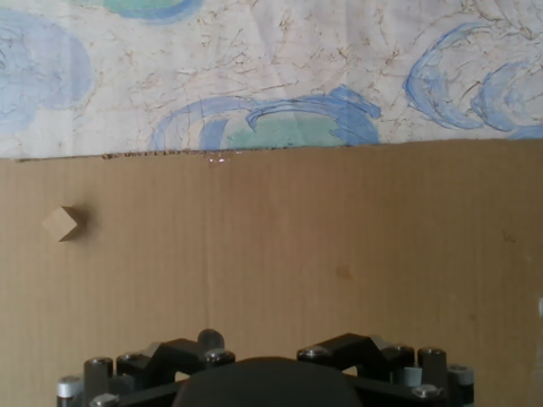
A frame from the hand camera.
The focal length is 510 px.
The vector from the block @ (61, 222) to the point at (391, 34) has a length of 305 millimeters.
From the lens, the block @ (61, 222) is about 397 millimeters away.
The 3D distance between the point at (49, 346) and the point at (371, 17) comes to 377 millimeters.
